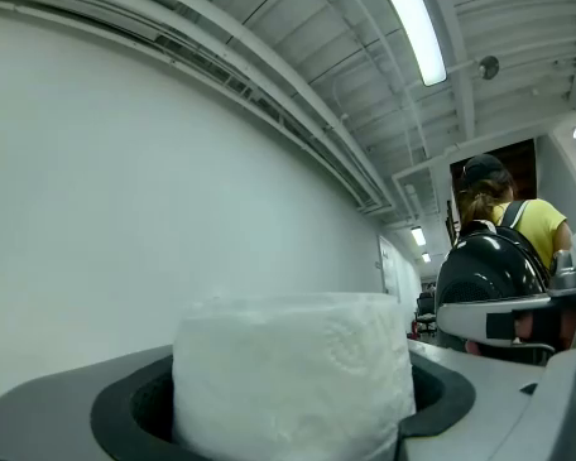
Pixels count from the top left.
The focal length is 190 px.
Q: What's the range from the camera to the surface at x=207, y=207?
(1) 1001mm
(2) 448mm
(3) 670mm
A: 1
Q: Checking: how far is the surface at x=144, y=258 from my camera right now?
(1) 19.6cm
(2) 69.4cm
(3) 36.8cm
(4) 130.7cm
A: 2
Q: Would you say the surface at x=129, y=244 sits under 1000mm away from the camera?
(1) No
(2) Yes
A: 2
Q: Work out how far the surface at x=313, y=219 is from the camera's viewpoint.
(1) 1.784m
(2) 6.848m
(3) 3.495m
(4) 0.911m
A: 1
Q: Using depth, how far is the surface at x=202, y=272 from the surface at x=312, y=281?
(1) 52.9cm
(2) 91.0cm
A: 2
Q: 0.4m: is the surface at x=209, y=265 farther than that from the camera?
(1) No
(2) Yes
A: 2
